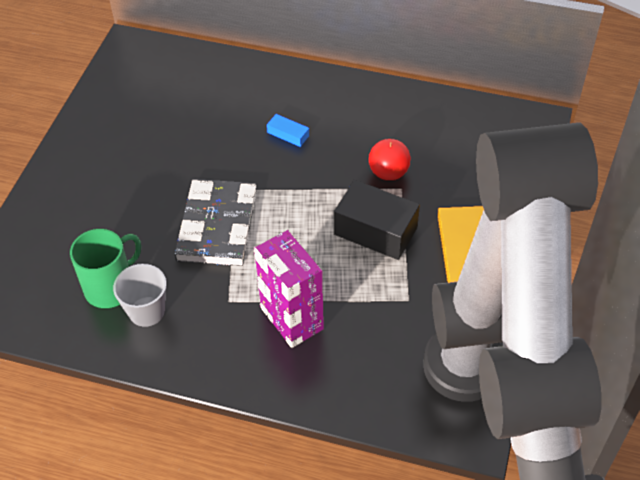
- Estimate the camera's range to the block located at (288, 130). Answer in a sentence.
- Measured from the camera, the block located at (288, 130) is 6.3 feet away.
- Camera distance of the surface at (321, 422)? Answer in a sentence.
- In camera coordinates, the surface at (321, 422) has a depth of 5.1 feet.
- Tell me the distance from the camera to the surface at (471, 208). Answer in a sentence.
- The camera is separated from the surface at (471, 208) by 5.9 feet.
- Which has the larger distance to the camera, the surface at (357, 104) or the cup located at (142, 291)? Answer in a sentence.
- Depth comparison of the surface at (357, 104) and the cup located at (142, 291): the farther is the surface at (357, 104).
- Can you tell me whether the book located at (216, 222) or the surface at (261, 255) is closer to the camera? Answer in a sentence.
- Between the book located at (216, 222) and the surface at (261, 255), the lens is nearest to the surface at (261, 255).
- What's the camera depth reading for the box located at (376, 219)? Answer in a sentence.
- From the lens, the box located at (376, 219) is about 5.6 feet away.
